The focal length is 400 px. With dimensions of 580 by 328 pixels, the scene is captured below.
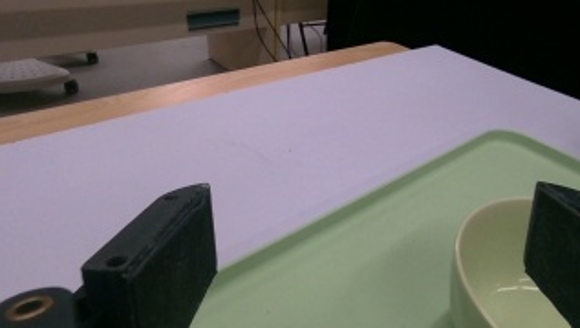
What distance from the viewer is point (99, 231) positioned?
26.9cm

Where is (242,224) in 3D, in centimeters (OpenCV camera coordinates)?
(-3.2, 4.2, 28.1)

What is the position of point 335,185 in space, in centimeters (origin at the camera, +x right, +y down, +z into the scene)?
(3.8, 1.8, 32.3)

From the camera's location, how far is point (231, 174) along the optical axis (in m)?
0.327

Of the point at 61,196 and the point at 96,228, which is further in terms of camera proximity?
the point at 61,196

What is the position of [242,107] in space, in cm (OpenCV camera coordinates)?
(-4.9, -5.9, 42.9)

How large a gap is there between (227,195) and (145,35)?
1.217m

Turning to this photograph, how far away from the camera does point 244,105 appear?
1.416 feet

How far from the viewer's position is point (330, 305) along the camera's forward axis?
8.86 inches

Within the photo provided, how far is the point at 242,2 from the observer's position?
1.489 metres

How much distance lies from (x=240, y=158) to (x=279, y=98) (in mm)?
130

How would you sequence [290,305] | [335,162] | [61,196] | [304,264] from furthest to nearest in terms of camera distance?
[335,162] > [61,196] > [304,264] > [290,305]

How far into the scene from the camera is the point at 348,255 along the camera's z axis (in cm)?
25.7

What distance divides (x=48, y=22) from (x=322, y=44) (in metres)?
1.218

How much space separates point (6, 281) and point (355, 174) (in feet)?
0.800

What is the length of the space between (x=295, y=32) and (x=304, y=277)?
1.840 meters

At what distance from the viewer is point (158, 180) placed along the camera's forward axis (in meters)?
0.317

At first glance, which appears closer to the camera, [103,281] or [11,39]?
[103,281]

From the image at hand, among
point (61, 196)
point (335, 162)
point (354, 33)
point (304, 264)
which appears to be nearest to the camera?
point (304, 264)

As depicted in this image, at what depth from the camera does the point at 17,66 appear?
1.595 metres

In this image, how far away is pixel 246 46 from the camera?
5.502 ft

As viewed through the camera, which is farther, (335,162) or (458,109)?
(458,109)

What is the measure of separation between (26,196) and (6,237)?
4.1cm
